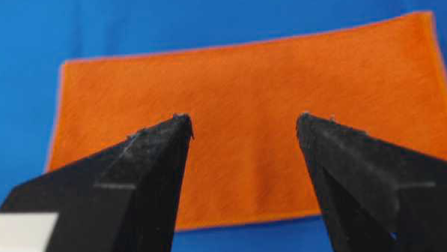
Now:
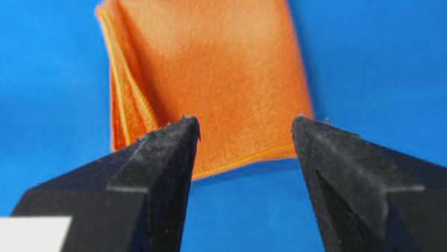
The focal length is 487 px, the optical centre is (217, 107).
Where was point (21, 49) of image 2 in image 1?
out of view
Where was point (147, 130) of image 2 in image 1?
hidden
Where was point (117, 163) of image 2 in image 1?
on the gripper
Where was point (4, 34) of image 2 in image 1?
out of view
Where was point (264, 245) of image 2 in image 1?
out of view
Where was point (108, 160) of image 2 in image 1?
on the gripper
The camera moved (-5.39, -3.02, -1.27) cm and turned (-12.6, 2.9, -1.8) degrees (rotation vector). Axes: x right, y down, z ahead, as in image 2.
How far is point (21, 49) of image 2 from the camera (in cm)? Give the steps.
In image 1: out of view, so can't triangulate
Depth ≈ 38.9 cm
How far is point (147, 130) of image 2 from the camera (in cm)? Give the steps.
In image 1: hidden, so can't triangulate
Depth ≈ 33.5 cm
